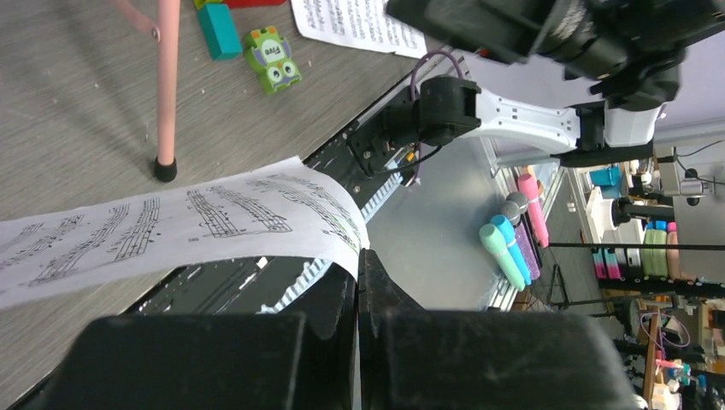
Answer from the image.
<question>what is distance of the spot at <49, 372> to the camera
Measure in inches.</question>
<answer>11.6</answer>
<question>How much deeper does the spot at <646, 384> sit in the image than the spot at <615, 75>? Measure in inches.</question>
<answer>71.1</answer>
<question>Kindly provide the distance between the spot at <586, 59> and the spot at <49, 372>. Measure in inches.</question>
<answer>20.3</answer>
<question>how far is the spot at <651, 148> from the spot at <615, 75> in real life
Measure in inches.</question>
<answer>9.6</answer>
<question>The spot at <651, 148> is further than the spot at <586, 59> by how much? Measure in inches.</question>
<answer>8.0</answer>
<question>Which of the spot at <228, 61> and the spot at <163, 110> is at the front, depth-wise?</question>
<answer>spot at <163, 110></answer>
